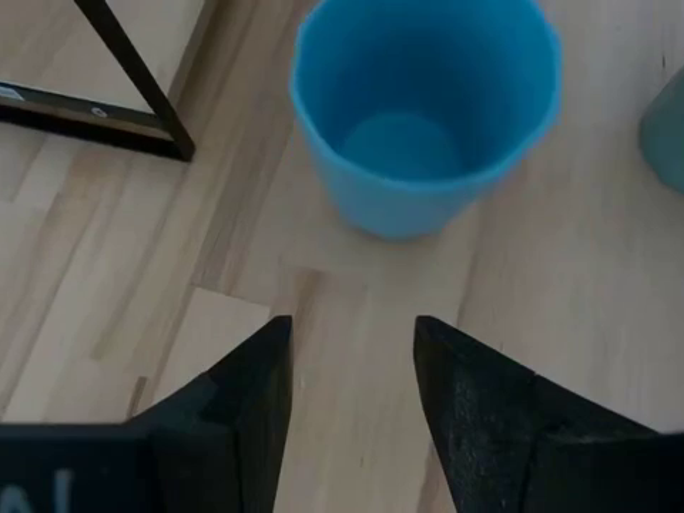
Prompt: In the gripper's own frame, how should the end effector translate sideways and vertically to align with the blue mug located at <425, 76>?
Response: right by 3.8 cm, then up by 6.3 cm

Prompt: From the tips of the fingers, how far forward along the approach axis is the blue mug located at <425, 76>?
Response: 13.4 cm

